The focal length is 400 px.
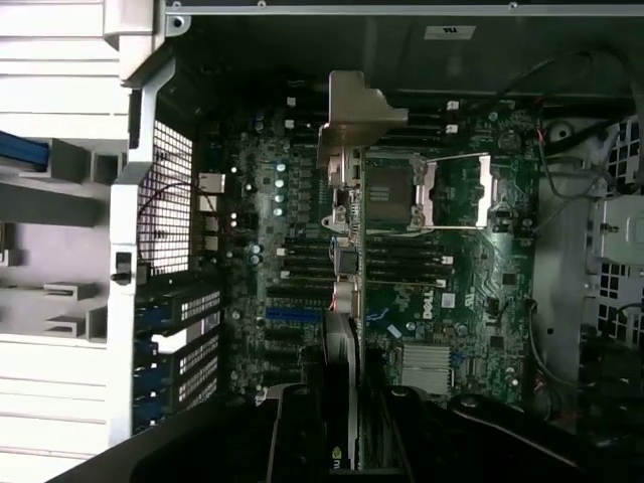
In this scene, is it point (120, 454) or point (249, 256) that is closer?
point (120, 454)

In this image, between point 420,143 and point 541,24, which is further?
point 420,143

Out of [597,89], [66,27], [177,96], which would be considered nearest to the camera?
[177,96]

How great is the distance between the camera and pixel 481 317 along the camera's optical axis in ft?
1.185

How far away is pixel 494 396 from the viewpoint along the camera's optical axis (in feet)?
1.188

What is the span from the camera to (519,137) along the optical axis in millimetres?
351

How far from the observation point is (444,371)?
0.361m

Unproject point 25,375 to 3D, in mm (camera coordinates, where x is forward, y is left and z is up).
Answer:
(423, 319, -140)

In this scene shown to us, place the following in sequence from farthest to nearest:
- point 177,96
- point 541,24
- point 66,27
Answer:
point 66,27
point 177,96
point 541,24

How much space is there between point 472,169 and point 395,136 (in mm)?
76

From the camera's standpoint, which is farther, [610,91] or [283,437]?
[610,91]

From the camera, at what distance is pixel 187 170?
1.106 ft

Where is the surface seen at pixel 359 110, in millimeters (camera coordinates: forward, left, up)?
(115, -11, 40)

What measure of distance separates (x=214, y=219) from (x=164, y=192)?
73 mm

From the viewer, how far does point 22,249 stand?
1.366 feet

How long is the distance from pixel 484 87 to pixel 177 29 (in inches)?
9.86

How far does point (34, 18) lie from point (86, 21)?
5.8 cm

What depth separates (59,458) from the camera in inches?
16.49

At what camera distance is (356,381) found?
134 mm

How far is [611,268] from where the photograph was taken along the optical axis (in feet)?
1.139

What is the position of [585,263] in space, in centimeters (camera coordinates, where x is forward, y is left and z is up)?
(36.8, -24.8, -1.6)

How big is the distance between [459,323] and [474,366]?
0.139ft

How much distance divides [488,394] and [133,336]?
0.307 meters
